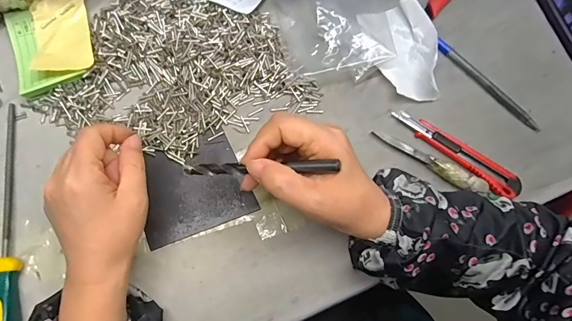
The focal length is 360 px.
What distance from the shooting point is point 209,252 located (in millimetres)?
322

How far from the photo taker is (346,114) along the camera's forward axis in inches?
14.69

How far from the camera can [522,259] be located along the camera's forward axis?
0.282 m

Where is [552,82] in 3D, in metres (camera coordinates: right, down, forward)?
(0.275, -0.080, 0.398)

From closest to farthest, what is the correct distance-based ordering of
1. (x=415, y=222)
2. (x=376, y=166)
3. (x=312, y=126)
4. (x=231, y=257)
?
(x=312, y=126) → (x=415, y=222) → (x=231, y=257) → (x=376, y=166)

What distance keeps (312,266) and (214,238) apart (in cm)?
9.4

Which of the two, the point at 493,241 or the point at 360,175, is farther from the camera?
the point at 493,241

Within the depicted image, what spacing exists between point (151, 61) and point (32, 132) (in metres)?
0.133

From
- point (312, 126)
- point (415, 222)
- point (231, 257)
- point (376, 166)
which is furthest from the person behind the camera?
point (376, 166)

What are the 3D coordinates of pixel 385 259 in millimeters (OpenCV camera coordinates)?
(75, 75, 273)

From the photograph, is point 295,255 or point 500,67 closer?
point 295,255

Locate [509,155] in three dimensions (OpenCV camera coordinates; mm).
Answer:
(222, -4, 376)

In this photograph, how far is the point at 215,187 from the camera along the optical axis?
336 mm

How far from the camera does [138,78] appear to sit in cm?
35.9

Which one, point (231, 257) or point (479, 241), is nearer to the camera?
point (479, 241)

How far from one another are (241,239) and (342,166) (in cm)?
13.4

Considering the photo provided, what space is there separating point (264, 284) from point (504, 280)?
19.5cm

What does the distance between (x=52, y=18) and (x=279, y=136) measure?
28.7 cm

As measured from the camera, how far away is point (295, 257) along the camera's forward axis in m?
0.330

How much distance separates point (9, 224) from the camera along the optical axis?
0.989 feet

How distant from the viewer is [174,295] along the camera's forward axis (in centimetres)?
30.4

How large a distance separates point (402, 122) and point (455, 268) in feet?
0.498

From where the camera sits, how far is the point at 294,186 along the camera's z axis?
0.239m
